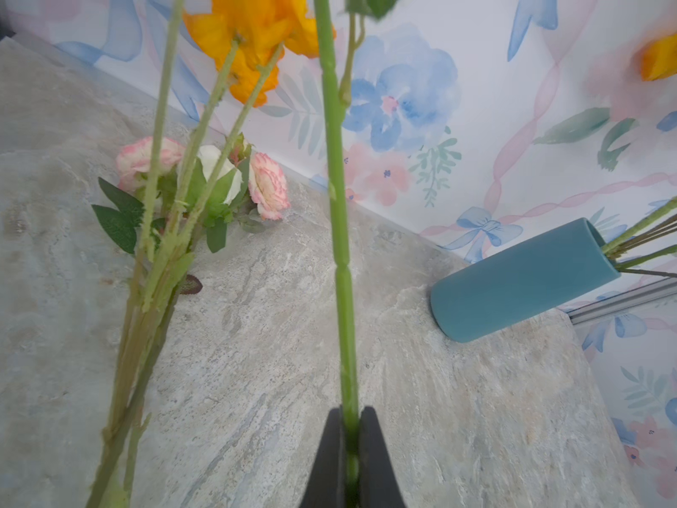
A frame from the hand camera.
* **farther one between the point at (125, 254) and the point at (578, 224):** point at (578, 224)
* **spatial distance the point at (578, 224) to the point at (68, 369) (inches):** 18.8
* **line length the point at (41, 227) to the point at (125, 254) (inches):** 2.2
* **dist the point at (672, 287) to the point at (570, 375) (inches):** 13.1
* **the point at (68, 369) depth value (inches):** 7.9
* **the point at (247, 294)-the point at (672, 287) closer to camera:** point at (247, 294)
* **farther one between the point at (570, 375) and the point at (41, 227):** point at (570, 375)
